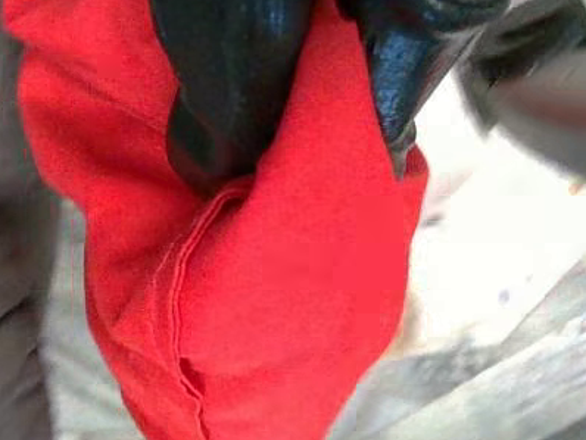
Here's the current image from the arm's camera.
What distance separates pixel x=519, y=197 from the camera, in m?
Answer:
It's 0.896 m away.
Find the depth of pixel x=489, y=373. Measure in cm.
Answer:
I'd say 108.0 cm.
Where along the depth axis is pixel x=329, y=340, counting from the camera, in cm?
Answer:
The depth is 9.0 cm.
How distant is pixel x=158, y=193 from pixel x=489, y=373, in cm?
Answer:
I get 108.7 cm.
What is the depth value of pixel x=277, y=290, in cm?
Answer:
Approximately 7.7 cm.
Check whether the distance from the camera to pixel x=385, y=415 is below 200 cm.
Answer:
yes
